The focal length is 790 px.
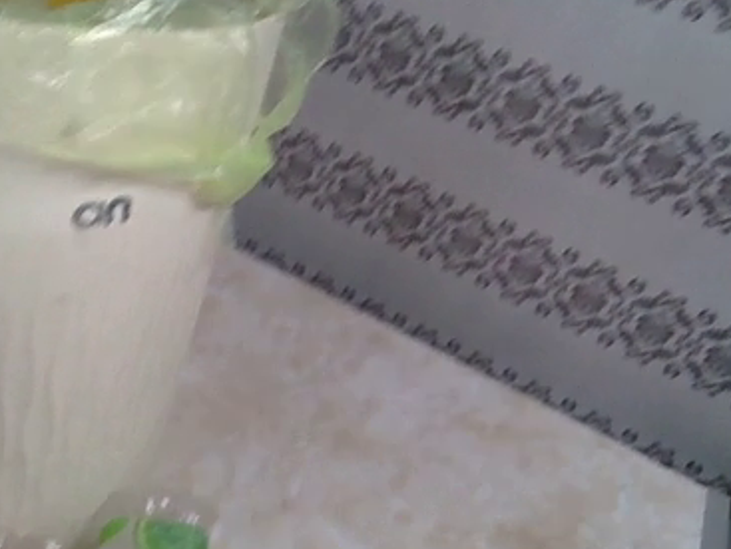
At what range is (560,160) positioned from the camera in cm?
68.0

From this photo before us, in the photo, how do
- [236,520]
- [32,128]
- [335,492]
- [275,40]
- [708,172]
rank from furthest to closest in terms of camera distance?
1. [708,172]
2. [335,492]
3. [236,520]
4. [275,40]
5. [32,128]

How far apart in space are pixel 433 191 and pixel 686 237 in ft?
0.702

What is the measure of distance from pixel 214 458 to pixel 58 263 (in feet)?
0.848

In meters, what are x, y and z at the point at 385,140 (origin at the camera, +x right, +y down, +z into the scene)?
(0.016, -0.123, 0.739)

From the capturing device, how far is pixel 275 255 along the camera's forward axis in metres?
0.832

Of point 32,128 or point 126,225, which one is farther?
point 126,225

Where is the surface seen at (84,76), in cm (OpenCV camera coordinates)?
(-9.0, -6.3, 24.6)

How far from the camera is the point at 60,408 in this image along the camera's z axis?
1.085 feet

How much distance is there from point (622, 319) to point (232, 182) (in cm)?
47.3

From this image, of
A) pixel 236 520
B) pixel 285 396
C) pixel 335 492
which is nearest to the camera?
pixel 236 520

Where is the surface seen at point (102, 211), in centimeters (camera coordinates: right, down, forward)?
(-9.7, -2.3, 28.2)

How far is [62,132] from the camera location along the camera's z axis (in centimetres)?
25.3

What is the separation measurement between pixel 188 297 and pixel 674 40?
437mm

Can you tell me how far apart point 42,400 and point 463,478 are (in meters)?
0.336

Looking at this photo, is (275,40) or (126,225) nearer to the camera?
(126,225)

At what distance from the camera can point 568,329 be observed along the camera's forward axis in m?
0.728

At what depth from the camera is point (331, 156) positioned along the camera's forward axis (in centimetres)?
76.6

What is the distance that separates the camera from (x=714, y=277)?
66.3cm

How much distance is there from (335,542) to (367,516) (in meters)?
0.035

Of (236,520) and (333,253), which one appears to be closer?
(236,520)

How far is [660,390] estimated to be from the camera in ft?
2.337

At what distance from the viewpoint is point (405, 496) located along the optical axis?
533mm
